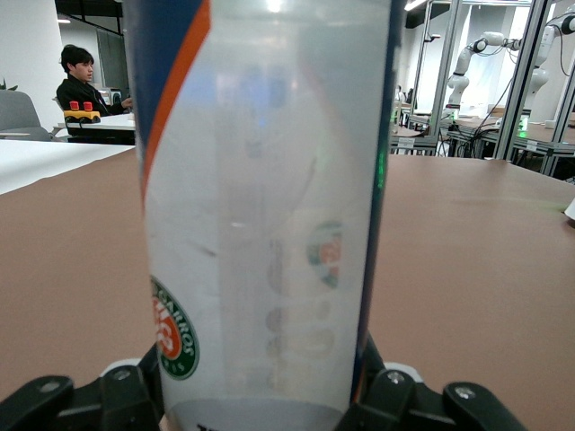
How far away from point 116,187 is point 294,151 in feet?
2.185

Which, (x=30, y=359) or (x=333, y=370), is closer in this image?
(x=333, y=370)

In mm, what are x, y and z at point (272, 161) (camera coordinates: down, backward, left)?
(-13, -79, 4)

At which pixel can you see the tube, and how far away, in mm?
(269,225), 83 mm

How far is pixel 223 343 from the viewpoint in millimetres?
92

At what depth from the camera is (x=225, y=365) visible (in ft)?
0.307

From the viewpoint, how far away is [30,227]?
459 millimetres

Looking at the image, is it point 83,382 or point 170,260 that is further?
point 83,382

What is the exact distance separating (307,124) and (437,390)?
0.224 meters

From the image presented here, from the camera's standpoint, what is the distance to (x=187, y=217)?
84mm

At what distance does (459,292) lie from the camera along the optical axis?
0.351 meters

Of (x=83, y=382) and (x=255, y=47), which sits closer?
(x=255, y=47)

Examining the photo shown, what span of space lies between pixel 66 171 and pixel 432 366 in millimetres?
798

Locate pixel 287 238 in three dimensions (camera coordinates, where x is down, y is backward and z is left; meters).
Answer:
(0.005, -0.084, 0.001)

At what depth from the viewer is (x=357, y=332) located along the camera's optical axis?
0.101 metres

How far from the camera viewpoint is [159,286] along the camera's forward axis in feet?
0.309

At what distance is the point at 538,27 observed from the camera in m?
1.039

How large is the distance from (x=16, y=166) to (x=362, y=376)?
951mm
